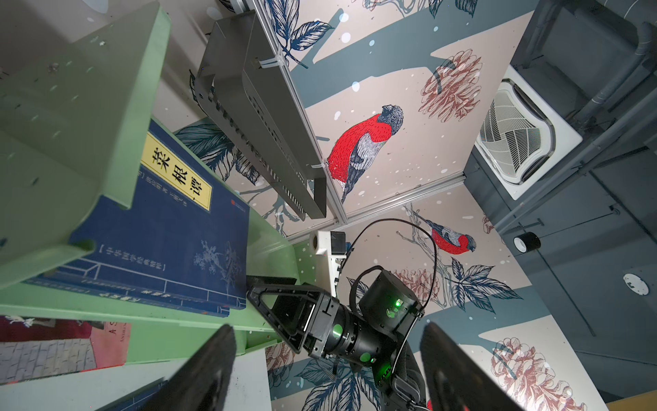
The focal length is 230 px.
**If pixels are streamed from the bottom row upward, does the yellow label at (160, 160) arrive after the navy book at (169, 254)?**
yes

**If a loop walks image rows from top to bottom, which of the yellow label at (160, 160) or the navy book at (169, 254) does it hit first?**
the yellow label

